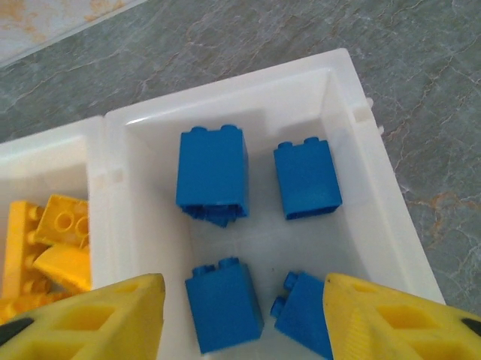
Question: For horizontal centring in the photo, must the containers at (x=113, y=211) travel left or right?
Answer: Right

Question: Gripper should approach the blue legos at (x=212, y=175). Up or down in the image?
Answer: Up

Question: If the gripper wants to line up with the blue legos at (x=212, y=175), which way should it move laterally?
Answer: Left

